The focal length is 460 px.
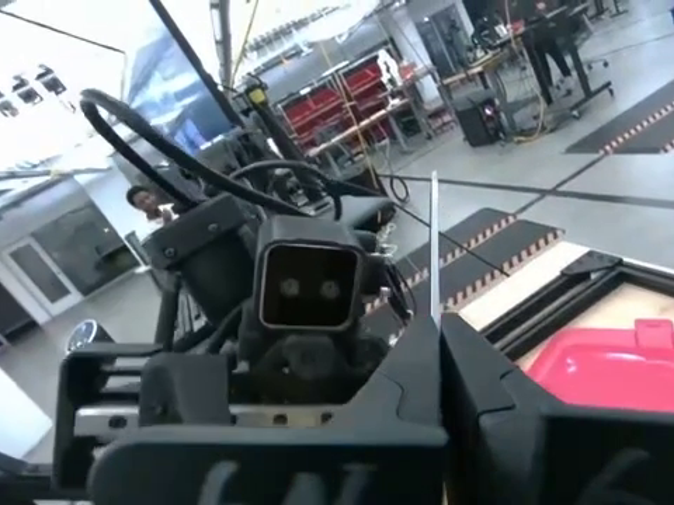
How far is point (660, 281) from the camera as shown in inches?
20.95

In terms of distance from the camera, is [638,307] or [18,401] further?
[18,401]

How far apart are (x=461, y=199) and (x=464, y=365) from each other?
4391 millimetres

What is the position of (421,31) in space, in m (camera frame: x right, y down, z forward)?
(1.037, -2.687, 5.386)

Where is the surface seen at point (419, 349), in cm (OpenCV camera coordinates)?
(1.5, 1.8, 8.2)

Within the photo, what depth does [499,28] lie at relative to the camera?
489.5 cm

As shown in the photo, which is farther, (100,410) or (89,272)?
(89,272)

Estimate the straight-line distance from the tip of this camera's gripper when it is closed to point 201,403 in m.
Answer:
0.10

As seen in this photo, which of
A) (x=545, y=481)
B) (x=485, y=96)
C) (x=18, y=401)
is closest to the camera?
(x=545, y=481)

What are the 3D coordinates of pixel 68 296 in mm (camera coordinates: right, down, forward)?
(-2950, 488, 5280)

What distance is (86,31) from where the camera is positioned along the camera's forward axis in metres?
3.61

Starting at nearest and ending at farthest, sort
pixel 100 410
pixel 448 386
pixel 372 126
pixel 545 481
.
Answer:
pixel 545 481, pixel 448 386, pixel 100 410, pixel 372 126

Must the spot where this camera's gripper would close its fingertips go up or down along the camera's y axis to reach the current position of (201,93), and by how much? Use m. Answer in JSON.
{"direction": "up", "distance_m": 0.303}

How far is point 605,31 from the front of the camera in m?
5.92

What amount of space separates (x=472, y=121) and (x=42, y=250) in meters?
5.05

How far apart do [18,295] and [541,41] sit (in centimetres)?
625.6

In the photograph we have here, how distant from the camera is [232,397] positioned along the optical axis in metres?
0.19

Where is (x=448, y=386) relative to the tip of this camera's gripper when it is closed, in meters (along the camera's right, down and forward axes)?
(-0.001, 0.006, -0.028)

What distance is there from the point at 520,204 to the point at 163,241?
141.50 inches

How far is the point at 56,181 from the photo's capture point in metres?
4.92

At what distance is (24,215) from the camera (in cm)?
491.1

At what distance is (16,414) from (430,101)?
5.33 meters

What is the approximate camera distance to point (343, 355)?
20.7 cm

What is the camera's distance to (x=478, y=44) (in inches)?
201.36

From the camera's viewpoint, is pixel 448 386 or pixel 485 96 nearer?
pixel 448 386

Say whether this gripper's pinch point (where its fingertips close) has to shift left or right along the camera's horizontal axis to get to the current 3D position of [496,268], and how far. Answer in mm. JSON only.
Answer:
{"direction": "right", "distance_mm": 987}

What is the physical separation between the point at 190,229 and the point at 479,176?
4.66 meters
